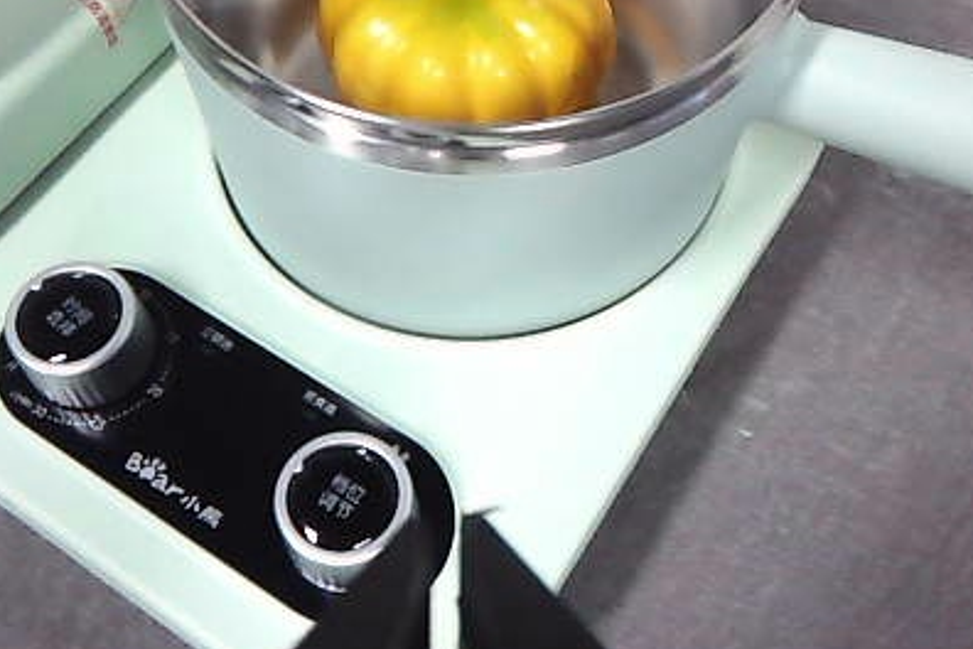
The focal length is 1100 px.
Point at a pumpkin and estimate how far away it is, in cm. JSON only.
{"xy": [468, 3], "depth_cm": 28.7}
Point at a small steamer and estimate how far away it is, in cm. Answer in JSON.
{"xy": [470, 195], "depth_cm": 23.6}
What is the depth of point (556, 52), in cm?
28.4
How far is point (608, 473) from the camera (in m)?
0.280
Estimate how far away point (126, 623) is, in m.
0.318
